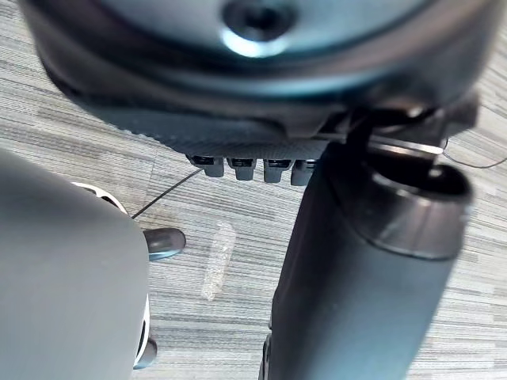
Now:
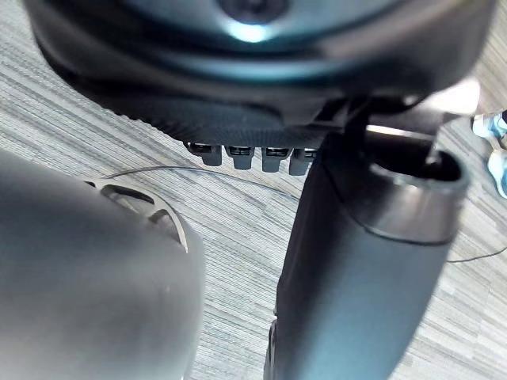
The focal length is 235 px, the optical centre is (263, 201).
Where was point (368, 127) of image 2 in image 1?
moved
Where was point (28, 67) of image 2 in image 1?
hidden
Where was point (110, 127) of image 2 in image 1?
hidden
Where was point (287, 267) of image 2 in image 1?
on the gripper
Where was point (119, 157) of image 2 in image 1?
hidden
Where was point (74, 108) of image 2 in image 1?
hidden
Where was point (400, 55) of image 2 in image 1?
on the gripper
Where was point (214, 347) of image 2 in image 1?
hidden
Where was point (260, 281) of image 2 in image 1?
hidden
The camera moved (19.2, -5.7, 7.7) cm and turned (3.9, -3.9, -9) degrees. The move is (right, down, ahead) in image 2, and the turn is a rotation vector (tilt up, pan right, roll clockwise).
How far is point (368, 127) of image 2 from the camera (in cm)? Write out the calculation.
In image 1: it moved, so can't triangulate
Depth ≈ 4.7 cm
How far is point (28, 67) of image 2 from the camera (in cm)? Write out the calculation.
In image 1: hidden, so can't triangulate
Depth ≈ 48.4 cm
